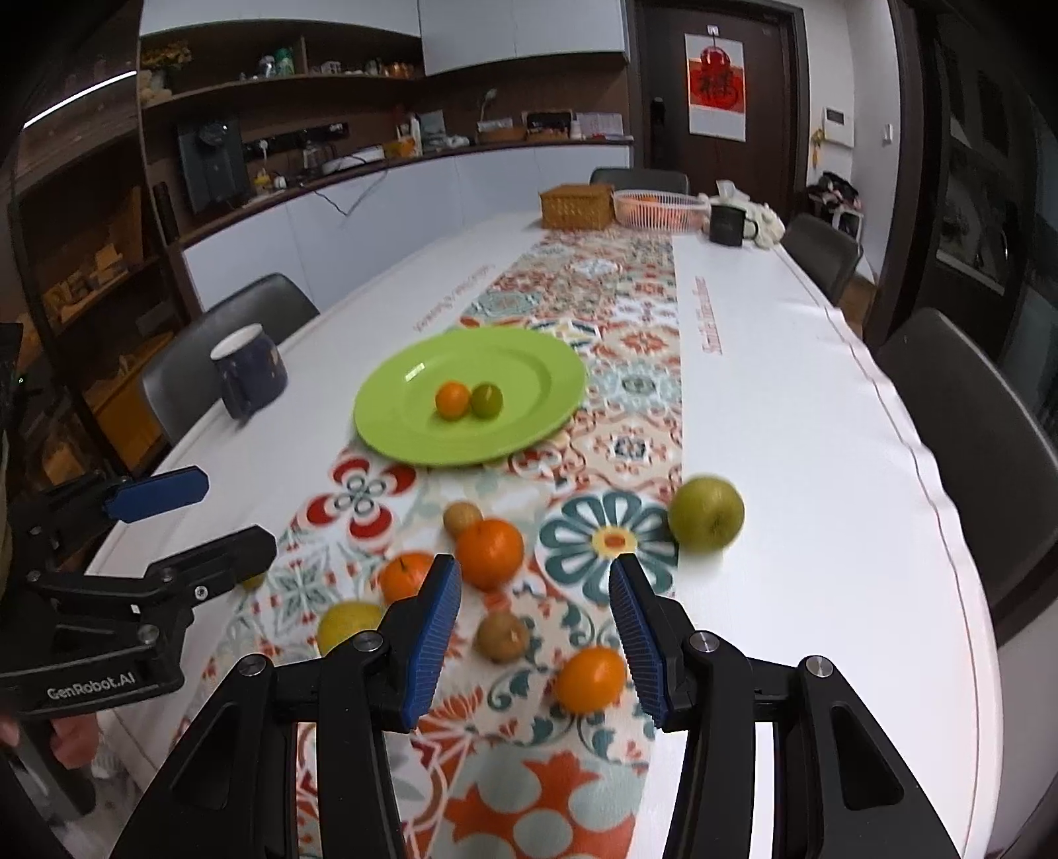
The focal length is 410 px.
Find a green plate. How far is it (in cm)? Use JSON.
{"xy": [529, 371], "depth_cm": 39.9}
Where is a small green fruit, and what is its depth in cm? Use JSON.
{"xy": [487, 400], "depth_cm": 33.9}
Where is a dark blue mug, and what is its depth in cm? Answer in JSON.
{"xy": [250, 380], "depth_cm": 38.7}
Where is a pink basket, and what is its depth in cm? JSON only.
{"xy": [655, 209], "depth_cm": 80.4}
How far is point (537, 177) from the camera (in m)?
1.685
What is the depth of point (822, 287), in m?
0.612
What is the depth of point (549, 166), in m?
1.634
